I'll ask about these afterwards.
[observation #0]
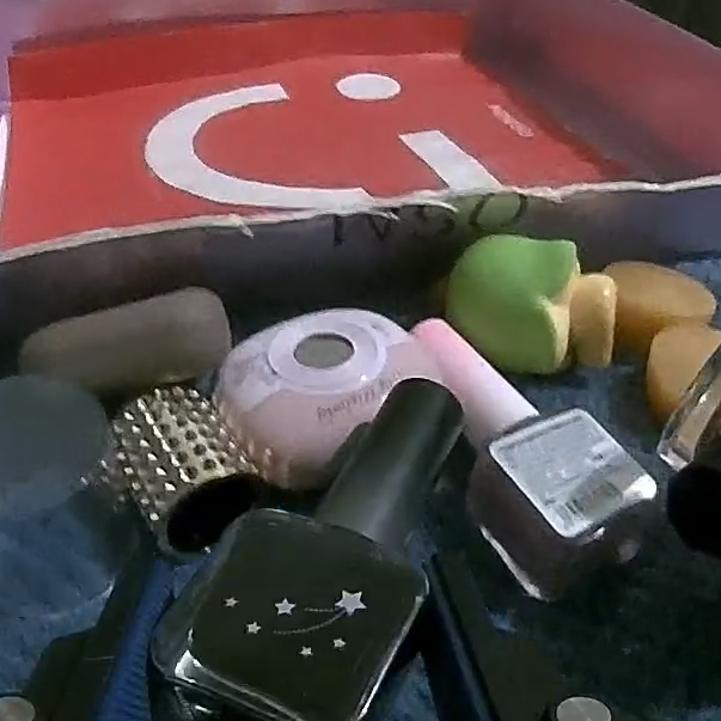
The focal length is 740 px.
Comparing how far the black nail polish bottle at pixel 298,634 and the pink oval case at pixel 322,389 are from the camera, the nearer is the black nail polish bottle.
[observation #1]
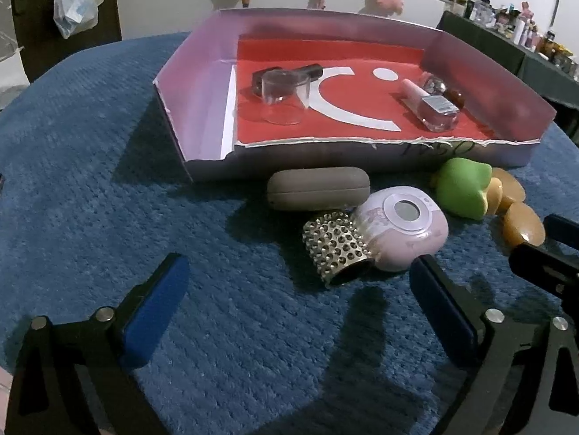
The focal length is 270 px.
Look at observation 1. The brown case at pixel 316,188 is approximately 2 cm in width.
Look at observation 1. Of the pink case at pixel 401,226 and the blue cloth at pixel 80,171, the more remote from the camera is the blue cloth.
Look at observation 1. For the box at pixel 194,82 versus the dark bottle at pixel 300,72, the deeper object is the dark bottle.
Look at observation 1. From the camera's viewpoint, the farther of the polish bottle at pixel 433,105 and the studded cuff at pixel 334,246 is the polish bottle.
